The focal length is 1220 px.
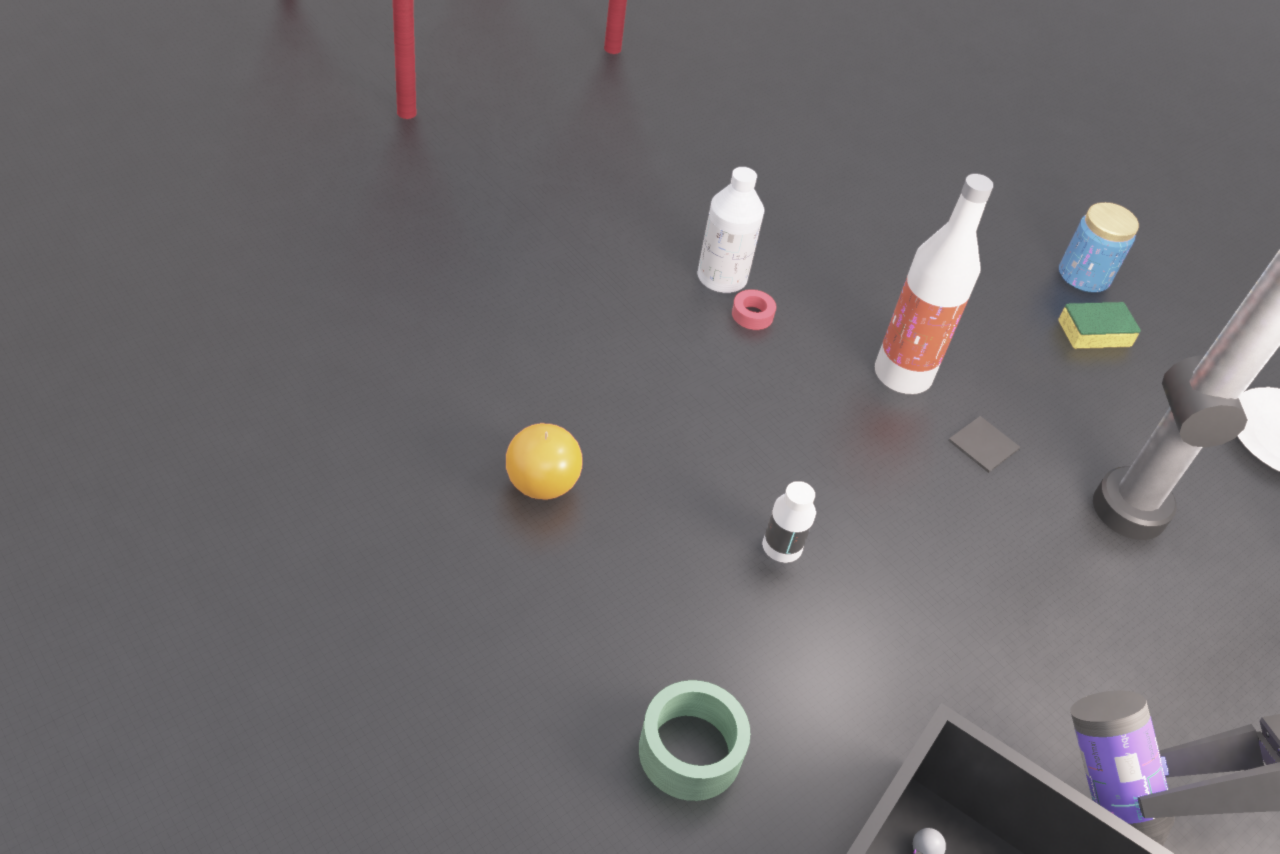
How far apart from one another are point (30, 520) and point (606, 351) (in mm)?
672

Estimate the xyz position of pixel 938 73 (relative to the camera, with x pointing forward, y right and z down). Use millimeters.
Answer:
(2042, 501, -593)

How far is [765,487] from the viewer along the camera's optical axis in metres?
1.41

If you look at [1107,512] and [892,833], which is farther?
[1107,512]

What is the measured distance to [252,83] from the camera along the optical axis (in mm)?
1804

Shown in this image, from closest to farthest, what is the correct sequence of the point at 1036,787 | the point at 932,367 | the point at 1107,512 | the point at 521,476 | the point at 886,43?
the point at 1036,787, the point at 521,476, the point at 1107,512, the point at 932,367, the point at 886,43

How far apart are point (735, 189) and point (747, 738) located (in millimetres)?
702

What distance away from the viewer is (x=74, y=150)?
1.66m

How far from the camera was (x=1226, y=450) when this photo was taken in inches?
60.27

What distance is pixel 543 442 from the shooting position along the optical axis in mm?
1310

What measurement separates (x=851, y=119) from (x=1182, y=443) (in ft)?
2.72

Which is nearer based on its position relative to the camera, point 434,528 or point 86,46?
point 434,528

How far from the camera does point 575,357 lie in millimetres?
1508

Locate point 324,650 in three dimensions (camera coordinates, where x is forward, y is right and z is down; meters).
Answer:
(1.203, -0.312, 0.221)

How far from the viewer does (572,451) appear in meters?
1.32

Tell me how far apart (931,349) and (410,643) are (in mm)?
708

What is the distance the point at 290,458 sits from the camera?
1354 millimetres
